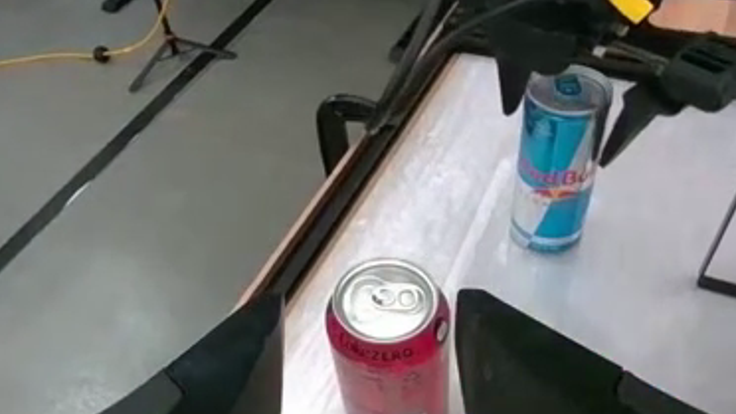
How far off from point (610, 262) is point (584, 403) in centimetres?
44.4

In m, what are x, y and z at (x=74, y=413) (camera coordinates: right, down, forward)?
(-0.644, 0.451, 1.343)

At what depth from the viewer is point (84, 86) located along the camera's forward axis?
2.280 metres

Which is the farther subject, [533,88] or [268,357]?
[533,88]

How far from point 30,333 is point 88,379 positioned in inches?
9.23

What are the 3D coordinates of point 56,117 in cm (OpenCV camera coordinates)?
(-109.8, -31.3, 215.2)

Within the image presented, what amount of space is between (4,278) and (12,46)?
133.8 centimetres

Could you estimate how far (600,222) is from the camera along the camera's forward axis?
0.513m

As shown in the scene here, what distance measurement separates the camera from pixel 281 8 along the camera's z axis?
2.549 metres

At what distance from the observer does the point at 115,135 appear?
6.711 ft

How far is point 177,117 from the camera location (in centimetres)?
209.0

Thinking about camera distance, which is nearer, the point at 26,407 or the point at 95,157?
the point at 26,407

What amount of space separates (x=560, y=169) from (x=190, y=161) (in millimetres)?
1636

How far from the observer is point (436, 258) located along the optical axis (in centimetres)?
50.2

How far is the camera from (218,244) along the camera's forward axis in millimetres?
1668

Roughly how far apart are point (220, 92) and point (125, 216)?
61.1cm

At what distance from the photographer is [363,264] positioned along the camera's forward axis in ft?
1.119

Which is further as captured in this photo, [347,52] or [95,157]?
[347,52]

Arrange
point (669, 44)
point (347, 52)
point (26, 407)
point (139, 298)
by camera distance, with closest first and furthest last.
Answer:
point (669, 44)
point (26, 407)
point (139, 298)
point (347, 52)

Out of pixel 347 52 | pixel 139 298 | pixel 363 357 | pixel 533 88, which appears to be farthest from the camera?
pixel 347 52

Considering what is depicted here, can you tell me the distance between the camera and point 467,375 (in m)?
0.099

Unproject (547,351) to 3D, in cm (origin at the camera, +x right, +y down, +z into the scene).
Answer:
(2.2, 1.8, 8.3)

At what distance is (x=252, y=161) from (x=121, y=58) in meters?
0.890
